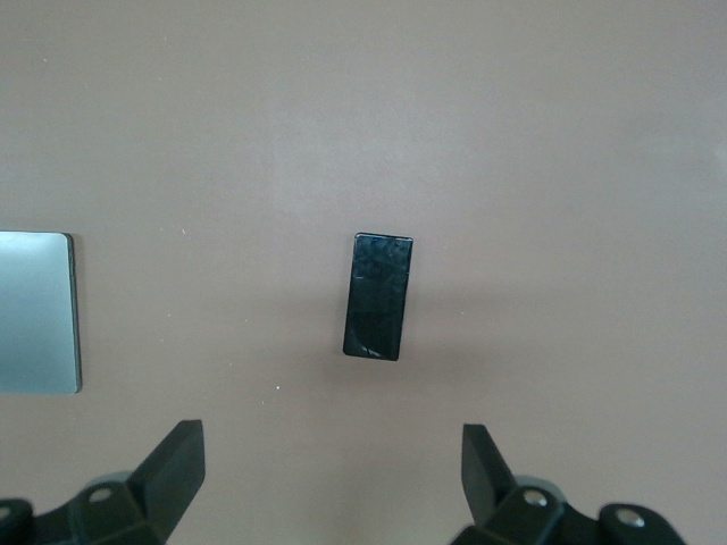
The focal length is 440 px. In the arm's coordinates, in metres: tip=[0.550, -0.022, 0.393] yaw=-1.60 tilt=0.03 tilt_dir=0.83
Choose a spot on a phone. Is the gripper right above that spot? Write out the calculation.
Phone: at (382, 256)
Where the gripper would land: (361, 291)
Offset right in the image: about 0.027 m
Offset up in the image: about 0.044 m
Image right, in the arm's axes = (cos(yaw), sin(yaw)) = (cos(-1.60), sin(-1.60)) = (-0.029, -1.000)
Image up, in the arm's axes = (-sin(yaw), cos(yaw)) = (1.000, -0.029)
Move = offset right * image right + offset up * image up = 0.027 * (-0.029, -1.000) + 0.044 * (1.000, -0.029) = (0.043, -0.028) m
Goal = tip + move = (0.550, -0.022) + (0.043, -0.028) = (0.593, -0.050) m
Distance to move = sqrt(0.043^2 + (-0.028)^2) = 0.051 m
Lined up (within 0.02 m)? 0.051 >= 0.02, so no
